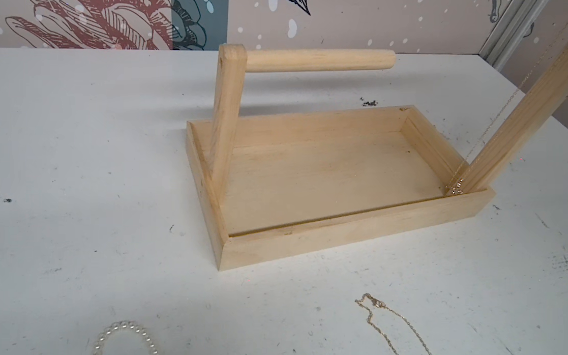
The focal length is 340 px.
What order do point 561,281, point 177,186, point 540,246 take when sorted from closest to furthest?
point 177,186 → point 561,281 → point 540,246

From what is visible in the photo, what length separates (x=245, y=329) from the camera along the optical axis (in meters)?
0.26

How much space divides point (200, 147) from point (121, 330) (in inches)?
6.70

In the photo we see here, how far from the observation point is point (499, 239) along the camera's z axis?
39.7 cm

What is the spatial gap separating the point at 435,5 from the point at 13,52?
0.69 metres

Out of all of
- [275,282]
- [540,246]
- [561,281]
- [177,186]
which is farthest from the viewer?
[540,246]

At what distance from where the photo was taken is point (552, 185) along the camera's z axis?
490mm

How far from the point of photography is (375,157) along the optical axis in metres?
0.44

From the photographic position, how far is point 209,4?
1.728ft

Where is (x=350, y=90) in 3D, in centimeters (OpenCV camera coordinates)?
(9.8, -12.2, 54.4)

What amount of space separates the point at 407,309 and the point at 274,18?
0.46m

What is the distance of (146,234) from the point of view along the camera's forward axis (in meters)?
0.29

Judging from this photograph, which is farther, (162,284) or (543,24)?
(543,24)

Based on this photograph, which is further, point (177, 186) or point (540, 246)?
point (540, 246)

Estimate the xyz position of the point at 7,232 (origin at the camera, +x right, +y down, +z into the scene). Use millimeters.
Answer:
(-232, 43, 264)

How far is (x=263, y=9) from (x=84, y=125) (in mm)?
335

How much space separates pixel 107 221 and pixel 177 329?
0.382 feet

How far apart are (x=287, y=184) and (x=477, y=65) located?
53.2 centimetres

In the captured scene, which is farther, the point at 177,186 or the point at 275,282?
the point at 177,186

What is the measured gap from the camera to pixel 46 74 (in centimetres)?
41.2

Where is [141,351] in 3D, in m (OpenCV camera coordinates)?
(-0.103, 0.117, 0.231)

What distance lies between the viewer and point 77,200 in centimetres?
30.1

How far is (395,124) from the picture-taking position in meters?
0.48
